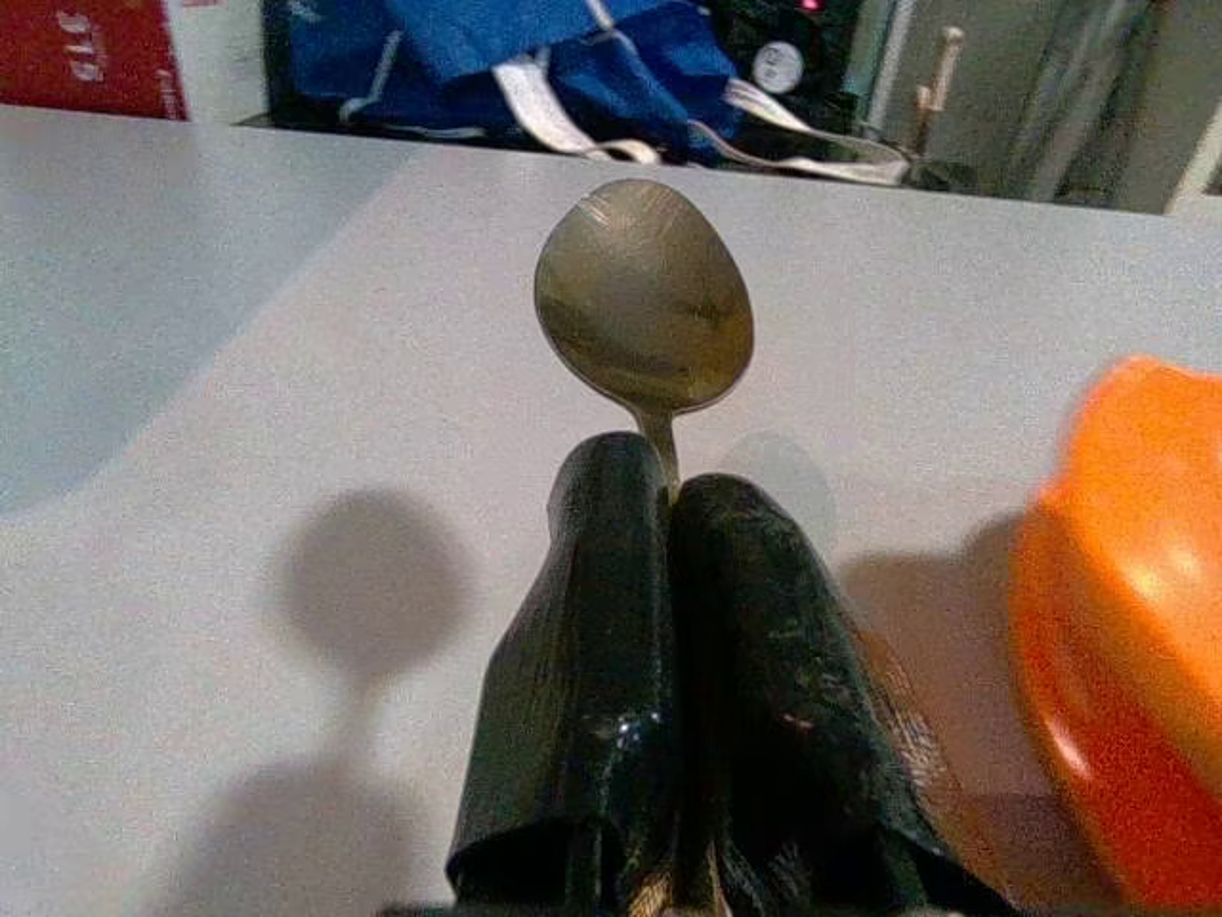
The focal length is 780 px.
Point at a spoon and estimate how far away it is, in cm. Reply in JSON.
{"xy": [642, 304], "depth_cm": 12.7}
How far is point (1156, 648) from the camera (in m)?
0.112
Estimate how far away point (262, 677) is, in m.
0.154
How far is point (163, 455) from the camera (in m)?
0.213
